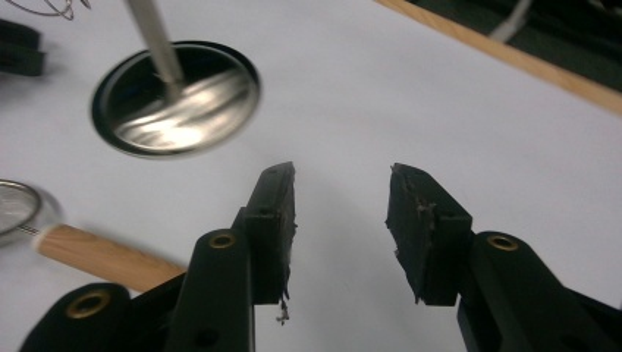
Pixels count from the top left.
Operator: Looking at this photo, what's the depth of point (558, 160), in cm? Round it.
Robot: The range from the camera to point (558, 160) is 26 centimeters.
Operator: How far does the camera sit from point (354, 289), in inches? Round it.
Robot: Point (354, 289) sits 8 inches from the camera.
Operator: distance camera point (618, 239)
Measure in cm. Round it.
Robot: Measured from the camera, point (618, 239) is 23 centimeters away.
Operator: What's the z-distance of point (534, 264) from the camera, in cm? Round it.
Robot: The camera sees point (534, 264) at a depth of 6 centimeters.
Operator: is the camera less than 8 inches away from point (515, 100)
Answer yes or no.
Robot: No
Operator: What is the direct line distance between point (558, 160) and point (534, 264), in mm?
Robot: The real-world distance between point (558, 160) and point (534, 264) is approximately 257 millimeters.
